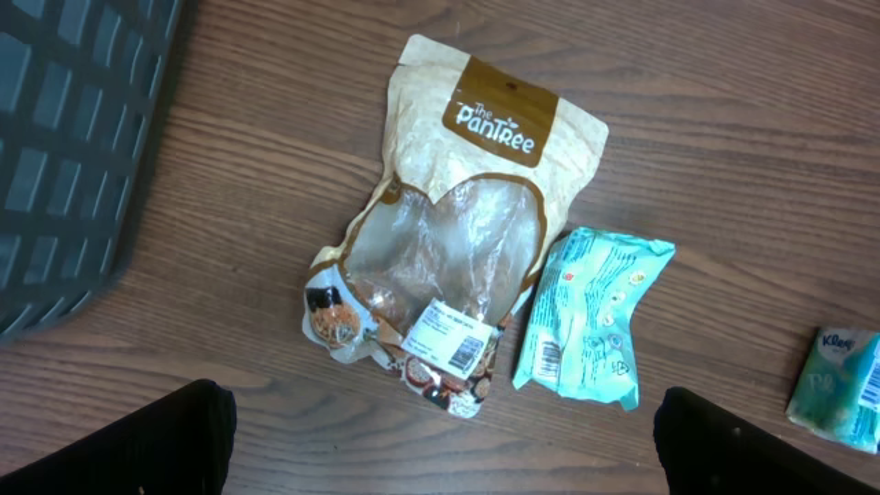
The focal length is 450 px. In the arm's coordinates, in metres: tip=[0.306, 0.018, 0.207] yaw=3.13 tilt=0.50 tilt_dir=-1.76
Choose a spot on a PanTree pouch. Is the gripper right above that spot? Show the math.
PanTree pouch: at (417, 288)
Spot straight below the gripper: (411, 314)
Error right in the picture ≈ 0.003 m
Error up in the picture ≈ 0.016 m
Picture right, in the arm's axes = (cos(yaw), sin(yaw)) = (cos(3.13), sin(3.13)) = (-1.000, 0.012)
Picture up, in the arm's axes = (-sin(yaw), cos(yaw)) = (-0.012, -1.000)
Move = error right × picture right + error up × picture up = 0.003 × (-1.000, 0.012) + 0.016 × (-0.012, -1.000) = (-0.003, -0.016) m
Target = tip + move = (0.306, 0.018) + (-0.003, -0.016) = (0.303, 0.002) m
Length of the move = √((-0.003)² + (-0.016)²) = 0.016 m
Lined up (within 0.02 m)? 0.016 < 0.02, so yes
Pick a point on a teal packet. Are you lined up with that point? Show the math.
Teal packet: at (602, 268)
Spot straight below the gripper: (411, 314)
Error right in the picture ≈ 0.123 m
Error up in the picture ≈ 0.029 m
Picture right, in the arm's axes = (cos(yaw), sin(yaw)) = (cos(3.13), sin(3.13)) = (-1.000, 0.012)
Picture up, in the arm's axes = (-sin(yaw), cos(yaw)) = (-0.012, -1.000)
Move = error right × picture right + error up × picture up = 0.123 × (-1.000, 0.012) + 0.029 × (-0.012, -1.000) = (-0.123, -0.028) m
Target = tip + move = (0.306, 0.018) + (-0.123, -0.028) = (0.183, -0.010) m
Length of the move = √((-0.123)² + (-0.028)²) = 0.126 m
Lined up (within 0.02 m)? 0.126 ≥ 0.02, so no
